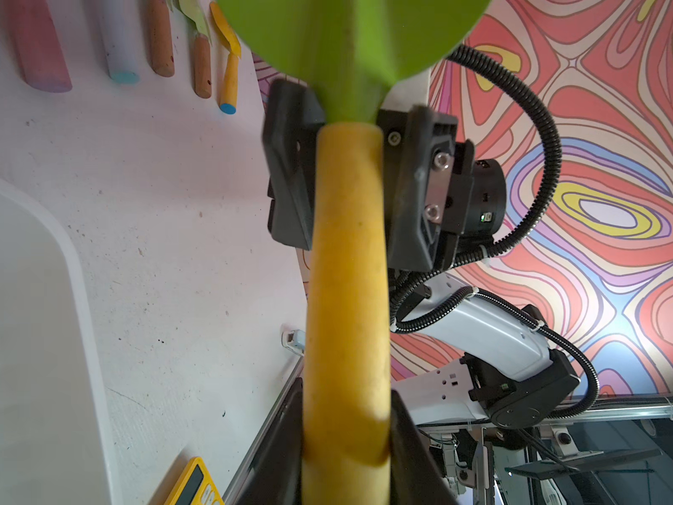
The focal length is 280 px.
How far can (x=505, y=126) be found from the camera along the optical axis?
599 millimetres

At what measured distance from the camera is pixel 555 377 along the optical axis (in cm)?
30.9

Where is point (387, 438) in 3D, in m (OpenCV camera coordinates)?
(0.013, 0.043, 0.070)

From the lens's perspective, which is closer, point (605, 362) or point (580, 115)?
point (580, 115)

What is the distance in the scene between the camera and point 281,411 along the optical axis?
0.49 m

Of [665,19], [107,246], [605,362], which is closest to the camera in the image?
[107,246]

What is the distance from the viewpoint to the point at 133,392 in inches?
10.19

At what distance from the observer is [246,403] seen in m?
0.41

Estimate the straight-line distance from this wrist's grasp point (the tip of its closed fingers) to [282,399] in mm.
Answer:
471

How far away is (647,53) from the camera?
0.53 metres

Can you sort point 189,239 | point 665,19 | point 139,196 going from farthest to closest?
point 665,19 > point 189,239 > point 139,196

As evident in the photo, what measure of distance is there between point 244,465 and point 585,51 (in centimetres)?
90.6

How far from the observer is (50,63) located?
0.22m

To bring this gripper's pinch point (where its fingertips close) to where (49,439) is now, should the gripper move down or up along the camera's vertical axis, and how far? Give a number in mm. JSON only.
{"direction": "down", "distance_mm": 52}

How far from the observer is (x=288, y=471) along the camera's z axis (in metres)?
0.07

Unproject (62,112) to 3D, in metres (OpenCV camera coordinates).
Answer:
(-0.228, -0.109, 0.236)

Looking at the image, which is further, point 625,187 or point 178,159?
point 625,187

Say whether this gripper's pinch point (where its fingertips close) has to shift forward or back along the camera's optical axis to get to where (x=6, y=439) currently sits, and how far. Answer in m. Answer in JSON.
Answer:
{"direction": "forward", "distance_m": 0.074}

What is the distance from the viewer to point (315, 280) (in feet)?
0.24

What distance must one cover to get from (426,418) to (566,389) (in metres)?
0.18

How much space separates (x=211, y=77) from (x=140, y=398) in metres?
0.43

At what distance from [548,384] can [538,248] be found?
41.6 cm

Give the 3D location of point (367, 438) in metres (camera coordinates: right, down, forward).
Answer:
(0.007, 0.041, 0.067)

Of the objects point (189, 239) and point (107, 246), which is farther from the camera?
point (189, 239)

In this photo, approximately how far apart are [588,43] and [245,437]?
35.30 inches

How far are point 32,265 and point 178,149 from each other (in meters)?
0.24

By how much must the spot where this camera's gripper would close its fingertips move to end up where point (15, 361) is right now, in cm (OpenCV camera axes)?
(-18.9, 1.0, 7.2)
